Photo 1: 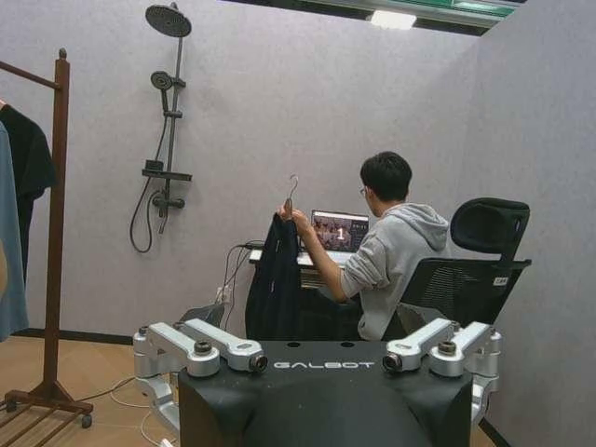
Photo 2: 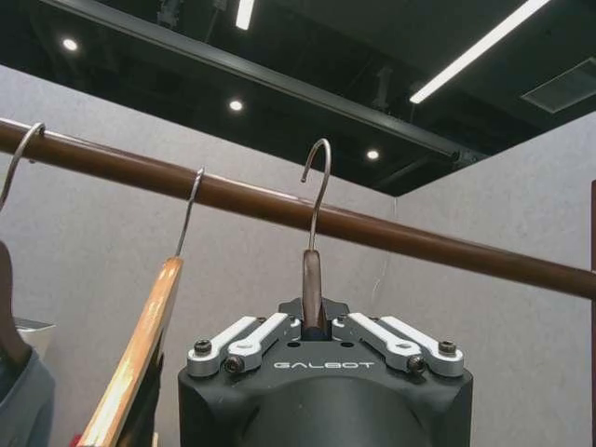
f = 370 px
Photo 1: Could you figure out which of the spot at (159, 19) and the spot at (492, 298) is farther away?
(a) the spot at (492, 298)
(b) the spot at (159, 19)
b
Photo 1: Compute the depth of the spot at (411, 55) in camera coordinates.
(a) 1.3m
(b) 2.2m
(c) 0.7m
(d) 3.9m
b
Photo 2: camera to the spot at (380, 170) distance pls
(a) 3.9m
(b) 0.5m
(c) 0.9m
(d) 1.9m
a
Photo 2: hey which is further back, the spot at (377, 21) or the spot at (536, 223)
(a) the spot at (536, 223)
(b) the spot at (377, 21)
b
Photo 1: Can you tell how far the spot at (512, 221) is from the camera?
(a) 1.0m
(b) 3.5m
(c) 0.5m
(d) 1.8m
a
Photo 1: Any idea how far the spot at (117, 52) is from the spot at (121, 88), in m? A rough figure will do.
0.2m
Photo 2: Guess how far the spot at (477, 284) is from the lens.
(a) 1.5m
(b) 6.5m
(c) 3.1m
a
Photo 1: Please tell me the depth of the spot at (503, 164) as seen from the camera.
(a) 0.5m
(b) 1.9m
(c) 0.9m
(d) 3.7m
b
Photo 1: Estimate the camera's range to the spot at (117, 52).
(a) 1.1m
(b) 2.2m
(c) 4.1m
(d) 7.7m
b
